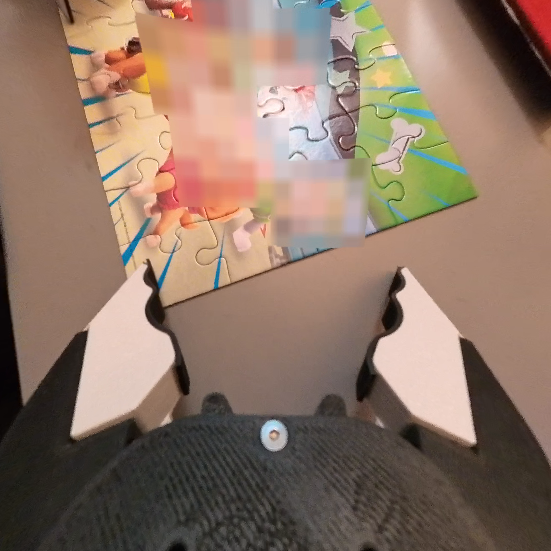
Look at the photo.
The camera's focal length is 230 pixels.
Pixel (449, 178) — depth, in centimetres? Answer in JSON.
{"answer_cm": 15.7}
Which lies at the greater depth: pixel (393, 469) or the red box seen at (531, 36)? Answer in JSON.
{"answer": "red box seen at (531, 36)"}
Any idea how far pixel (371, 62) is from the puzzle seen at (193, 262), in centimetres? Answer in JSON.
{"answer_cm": 19.8}
